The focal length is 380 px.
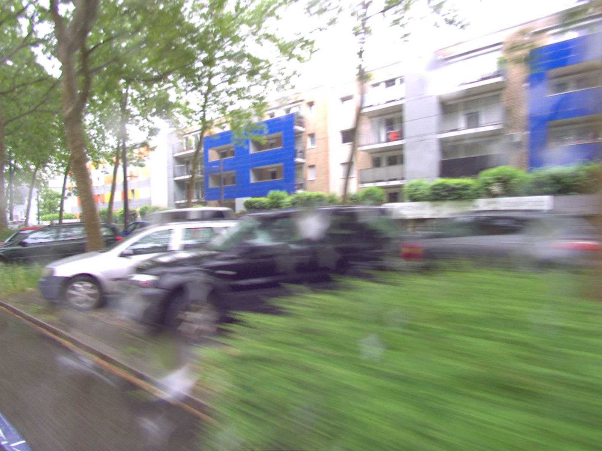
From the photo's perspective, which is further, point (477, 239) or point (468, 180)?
point (468, 180)

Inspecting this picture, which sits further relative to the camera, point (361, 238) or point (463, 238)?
point (463, 238)

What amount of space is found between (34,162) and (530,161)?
53.0 m

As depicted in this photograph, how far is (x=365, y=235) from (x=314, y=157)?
28803 mm

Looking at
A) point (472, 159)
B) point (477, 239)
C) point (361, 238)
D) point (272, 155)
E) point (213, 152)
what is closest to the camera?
point (361, 238)

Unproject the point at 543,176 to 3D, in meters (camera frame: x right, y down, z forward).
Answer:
(12.04, -2.39, 19.15)

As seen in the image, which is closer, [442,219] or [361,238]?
[361,238]

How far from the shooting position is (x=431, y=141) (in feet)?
82.8

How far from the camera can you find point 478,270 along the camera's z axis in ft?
24.1

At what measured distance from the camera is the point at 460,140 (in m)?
25.8

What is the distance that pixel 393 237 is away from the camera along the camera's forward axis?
18.1 feet

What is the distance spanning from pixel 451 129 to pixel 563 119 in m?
6.03

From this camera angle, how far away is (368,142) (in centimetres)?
2904

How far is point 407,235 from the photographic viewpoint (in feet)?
18.1

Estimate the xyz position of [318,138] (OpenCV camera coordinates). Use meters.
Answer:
(1.55, -7.35, 32.90)

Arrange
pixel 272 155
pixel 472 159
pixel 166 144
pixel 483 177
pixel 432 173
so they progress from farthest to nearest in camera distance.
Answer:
pixel 166 144 > pixel 272 155 > pixel 432 173 > pixel 472 159 > pixel 483 177

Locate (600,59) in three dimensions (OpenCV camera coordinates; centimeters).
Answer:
(277, -150, 360)

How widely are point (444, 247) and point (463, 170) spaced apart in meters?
15.1

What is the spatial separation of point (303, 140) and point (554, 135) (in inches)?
742

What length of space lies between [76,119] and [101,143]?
2980 cm

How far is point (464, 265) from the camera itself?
7512 mm

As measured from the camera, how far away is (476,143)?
25.1 m

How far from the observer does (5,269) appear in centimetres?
728
